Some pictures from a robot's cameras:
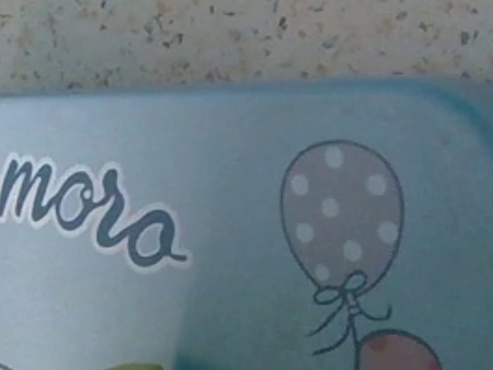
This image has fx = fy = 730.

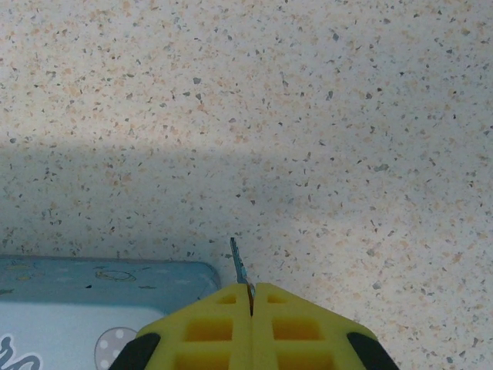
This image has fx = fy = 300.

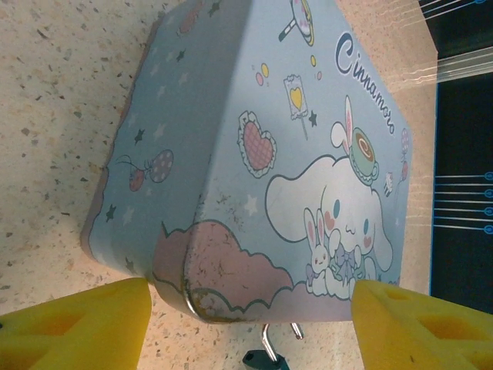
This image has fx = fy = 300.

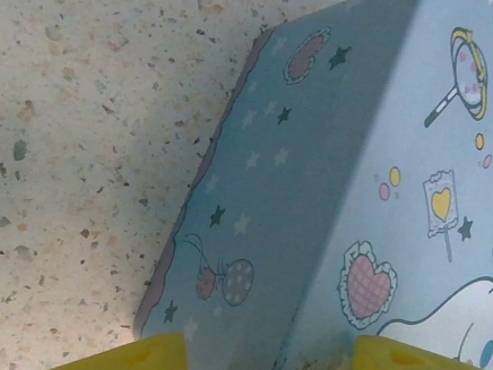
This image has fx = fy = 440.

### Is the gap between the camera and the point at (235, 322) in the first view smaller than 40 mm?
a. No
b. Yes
a.

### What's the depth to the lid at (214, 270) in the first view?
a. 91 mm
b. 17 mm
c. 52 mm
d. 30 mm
a.

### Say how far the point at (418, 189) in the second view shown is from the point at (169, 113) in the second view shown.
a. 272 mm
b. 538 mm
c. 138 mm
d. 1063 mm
c.

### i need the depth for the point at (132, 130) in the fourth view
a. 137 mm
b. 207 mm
a.

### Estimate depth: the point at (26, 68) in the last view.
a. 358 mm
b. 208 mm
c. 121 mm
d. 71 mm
c.

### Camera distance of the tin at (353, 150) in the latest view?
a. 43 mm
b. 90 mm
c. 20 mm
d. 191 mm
b.

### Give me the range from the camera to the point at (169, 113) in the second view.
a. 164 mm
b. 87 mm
a.

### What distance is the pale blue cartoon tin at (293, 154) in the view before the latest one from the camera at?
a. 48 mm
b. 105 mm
b.

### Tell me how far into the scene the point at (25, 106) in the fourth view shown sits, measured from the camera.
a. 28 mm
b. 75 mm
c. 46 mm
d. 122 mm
d.

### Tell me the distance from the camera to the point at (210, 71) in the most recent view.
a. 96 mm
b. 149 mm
b.

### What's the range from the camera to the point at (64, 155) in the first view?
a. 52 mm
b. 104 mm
b.

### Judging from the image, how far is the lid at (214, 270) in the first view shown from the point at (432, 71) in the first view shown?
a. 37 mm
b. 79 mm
b.

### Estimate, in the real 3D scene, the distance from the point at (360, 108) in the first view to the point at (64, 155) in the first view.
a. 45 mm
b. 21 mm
a.

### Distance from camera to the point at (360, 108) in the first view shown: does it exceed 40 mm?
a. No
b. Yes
b.

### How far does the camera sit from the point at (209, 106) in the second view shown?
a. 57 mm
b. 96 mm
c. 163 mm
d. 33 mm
c.

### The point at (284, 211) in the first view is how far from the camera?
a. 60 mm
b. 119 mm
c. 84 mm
c.

